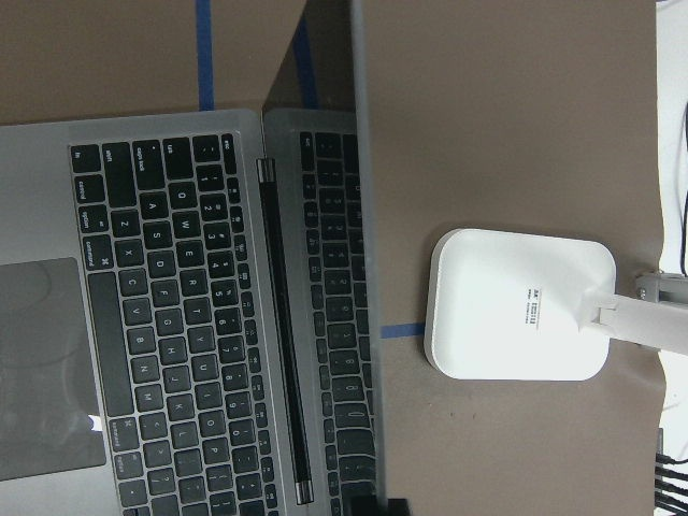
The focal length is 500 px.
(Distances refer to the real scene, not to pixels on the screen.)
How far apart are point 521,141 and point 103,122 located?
1.057ft

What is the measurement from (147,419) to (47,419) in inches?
2.41

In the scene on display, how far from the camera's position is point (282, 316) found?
36.4 cm

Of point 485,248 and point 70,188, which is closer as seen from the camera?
point 70,188

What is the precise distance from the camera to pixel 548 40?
1.392 feet

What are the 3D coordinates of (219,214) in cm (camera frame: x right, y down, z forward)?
(-8.7, -3.2, 35.0)

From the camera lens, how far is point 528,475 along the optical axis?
433 mm

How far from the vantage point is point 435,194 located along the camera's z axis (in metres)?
0.402

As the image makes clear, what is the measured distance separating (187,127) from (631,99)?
386 millimetres

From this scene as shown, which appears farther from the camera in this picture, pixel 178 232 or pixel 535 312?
pixel 535 312

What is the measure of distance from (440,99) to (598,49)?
16.2 centimetres

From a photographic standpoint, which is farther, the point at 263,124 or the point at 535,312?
the point at 535,312

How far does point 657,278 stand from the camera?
44.4 centimetres

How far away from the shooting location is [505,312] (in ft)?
1.337

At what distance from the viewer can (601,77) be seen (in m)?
0.440

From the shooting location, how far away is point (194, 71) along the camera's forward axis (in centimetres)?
35.0

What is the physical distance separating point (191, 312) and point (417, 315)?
17.4 centimetres

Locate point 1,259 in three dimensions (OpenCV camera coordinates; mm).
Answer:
(-216, 0, 314)

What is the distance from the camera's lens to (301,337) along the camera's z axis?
36.8 cm

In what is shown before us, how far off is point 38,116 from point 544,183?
0.387 metres

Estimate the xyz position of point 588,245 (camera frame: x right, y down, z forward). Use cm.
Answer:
(21.1, -1.2, 43.1)
